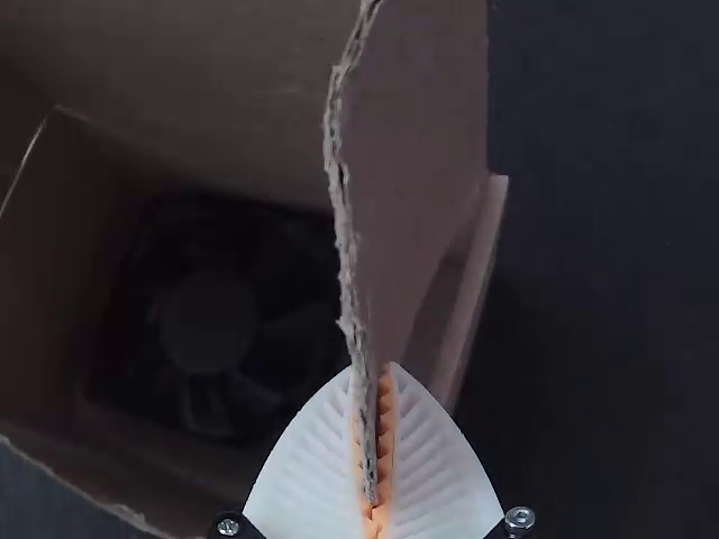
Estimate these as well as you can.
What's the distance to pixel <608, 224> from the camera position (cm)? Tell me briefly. Roughly 24.2 cm from the viewpoint.
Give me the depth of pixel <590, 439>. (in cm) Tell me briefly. 23.1 cm or so.
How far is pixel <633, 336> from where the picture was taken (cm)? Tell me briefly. Looks like 23.3 cm.
